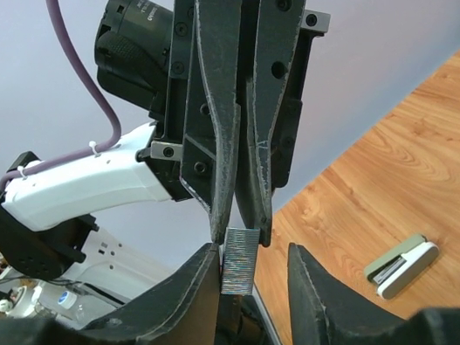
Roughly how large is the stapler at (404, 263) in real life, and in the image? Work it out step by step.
Real size ~ 9.6 cm
Opposite edges: (376, 284), (433, 243)
Size in pixels = sqrt((433 - 376)**2 + (284 - 243)**2) = 70 px
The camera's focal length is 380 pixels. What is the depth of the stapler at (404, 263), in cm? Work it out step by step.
Distance = focal length * real size / size in pixels = 380 * 9.6 / 70 = 52.1 cm
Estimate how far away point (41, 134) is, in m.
0.666
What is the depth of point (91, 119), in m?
0.678
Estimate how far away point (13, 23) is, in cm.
57.7
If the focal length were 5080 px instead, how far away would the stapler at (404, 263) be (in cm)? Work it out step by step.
Distance = focal length * real size / size in pixels = 5080 * 9.6 / 70 = 696.7 cm
